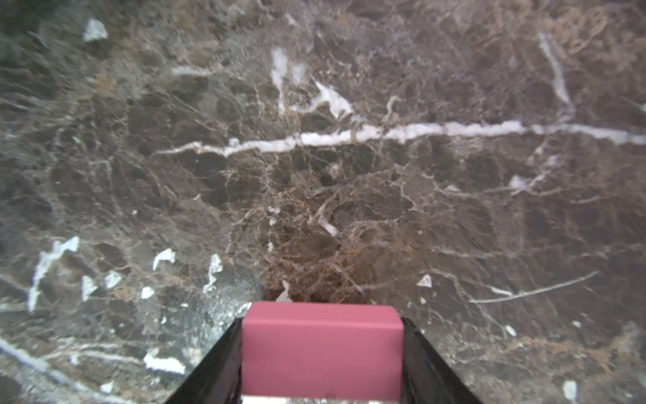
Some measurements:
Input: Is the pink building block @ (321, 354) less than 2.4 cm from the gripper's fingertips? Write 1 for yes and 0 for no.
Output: 1
